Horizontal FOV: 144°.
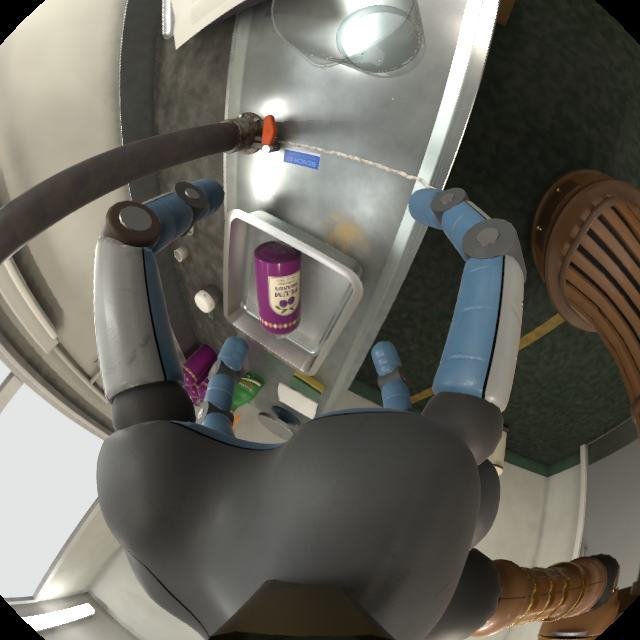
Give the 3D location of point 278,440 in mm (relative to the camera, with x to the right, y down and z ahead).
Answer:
(-281, 816, 1574)

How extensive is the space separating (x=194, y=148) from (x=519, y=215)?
112.7 cm

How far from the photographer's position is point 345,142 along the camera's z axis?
28.6 centimetres

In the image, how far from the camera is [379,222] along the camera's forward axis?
13.51 inches

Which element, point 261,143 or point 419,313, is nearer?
point 261,143

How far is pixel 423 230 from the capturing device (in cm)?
31.3

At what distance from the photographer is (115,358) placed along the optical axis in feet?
0.150

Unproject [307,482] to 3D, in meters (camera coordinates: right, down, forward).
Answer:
(-0.002, 0.021, 0.028)

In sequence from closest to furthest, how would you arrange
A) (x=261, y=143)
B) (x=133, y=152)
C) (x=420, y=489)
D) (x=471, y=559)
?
(x=420, y=489)
(x=471, y=559)
(x=133, y=152)
(x=261, y=143)

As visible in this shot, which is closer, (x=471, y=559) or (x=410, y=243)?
(x=471, y=559)

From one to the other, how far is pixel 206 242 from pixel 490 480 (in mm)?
643

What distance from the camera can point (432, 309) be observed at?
4.155ft

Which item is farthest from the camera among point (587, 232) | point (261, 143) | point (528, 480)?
point (528, 480)

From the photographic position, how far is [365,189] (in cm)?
32.0

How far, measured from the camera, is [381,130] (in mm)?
254

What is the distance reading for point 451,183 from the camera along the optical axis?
83.8 cm

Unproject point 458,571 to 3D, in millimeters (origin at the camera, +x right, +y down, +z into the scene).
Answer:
(23, 41, 22)

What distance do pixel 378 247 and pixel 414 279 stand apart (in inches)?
36.73

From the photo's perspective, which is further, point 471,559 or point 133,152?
point 133,152

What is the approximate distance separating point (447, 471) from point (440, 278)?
1267mm

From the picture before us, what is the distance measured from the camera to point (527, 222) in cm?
75.2

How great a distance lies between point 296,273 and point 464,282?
357 millimetres

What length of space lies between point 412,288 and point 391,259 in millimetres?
958
